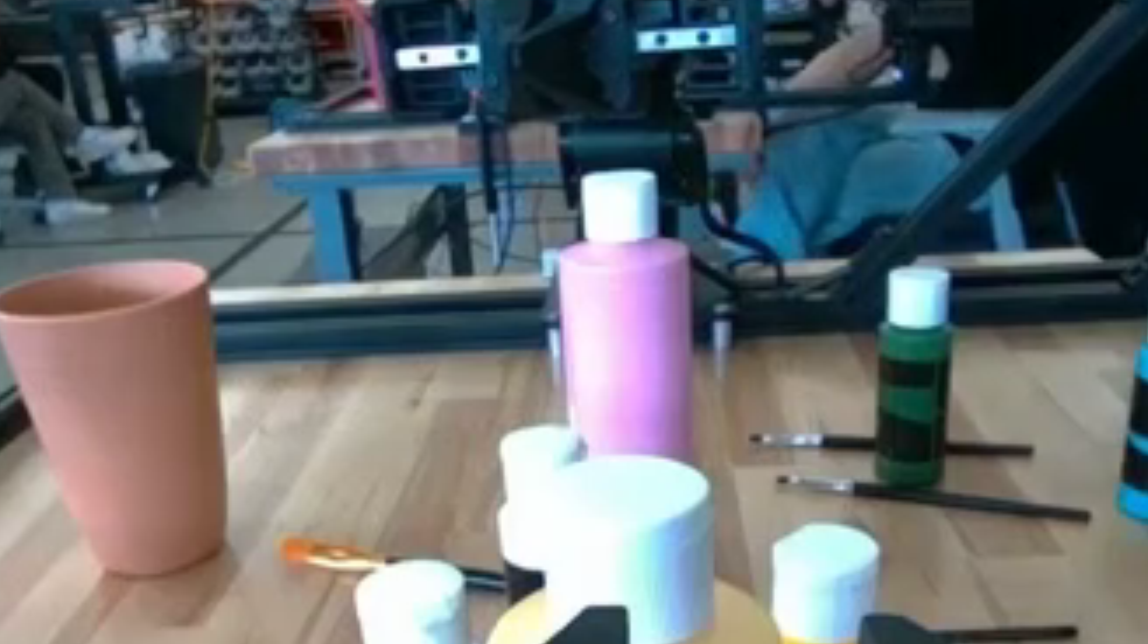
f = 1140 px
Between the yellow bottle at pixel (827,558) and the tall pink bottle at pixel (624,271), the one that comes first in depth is the yellow bottle.
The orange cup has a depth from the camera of 43.3 centimeters.
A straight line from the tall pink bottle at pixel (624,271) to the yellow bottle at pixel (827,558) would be 16.4 centimeters long.
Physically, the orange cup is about 13.4 centimeters in length.
